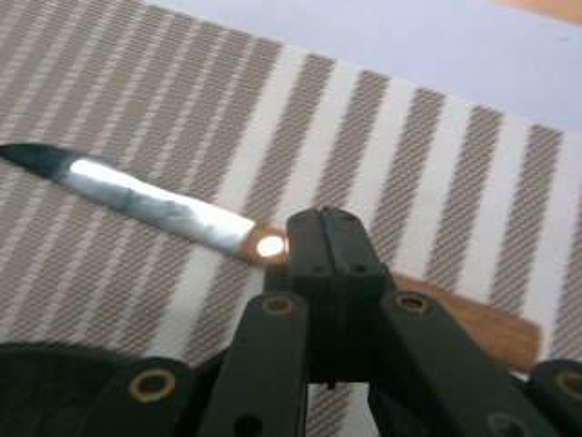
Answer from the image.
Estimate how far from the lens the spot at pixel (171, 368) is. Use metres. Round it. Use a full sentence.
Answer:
The spot at pixel (171, 368) sits 0.06 m from the camera.
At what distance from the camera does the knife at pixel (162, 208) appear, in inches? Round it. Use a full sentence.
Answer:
The camera sees the knife at pixel (162, 208) at a depth of 6 in.
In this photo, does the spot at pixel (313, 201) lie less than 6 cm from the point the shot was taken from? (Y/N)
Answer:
N
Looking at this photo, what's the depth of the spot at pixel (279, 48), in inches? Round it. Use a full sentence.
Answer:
The camera is separated from the spot at pixel (279, 48) by 6 in.
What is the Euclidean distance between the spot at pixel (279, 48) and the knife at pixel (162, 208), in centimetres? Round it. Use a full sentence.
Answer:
The direct distance between the spot at pixel (279, 48) and the knife at pixel (162, 208) works out to 8 cm.
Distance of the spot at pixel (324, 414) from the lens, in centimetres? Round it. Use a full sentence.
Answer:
The estimated depth of the spot at pixel (324, 414) from the camera is 13 cm.
